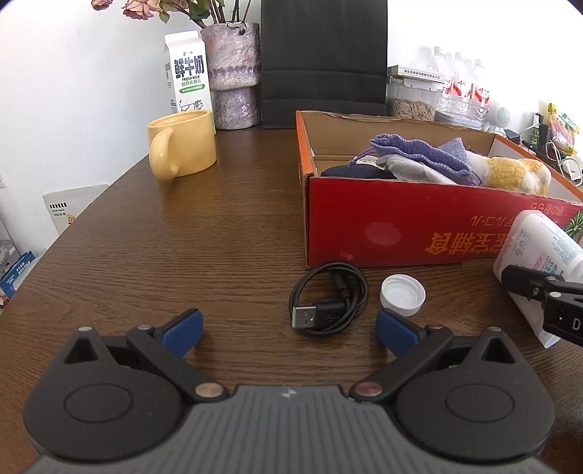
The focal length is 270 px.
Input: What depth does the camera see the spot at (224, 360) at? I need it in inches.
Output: 5.5
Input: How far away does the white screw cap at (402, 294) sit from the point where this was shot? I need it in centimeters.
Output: 16.0
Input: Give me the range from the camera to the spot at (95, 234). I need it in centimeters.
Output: 24.2
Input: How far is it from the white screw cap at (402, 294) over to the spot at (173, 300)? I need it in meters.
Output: 0.153
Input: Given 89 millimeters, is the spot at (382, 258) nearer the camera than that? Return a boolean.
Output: False
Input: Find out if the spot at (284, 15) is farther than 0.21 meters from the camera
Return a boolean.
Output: True
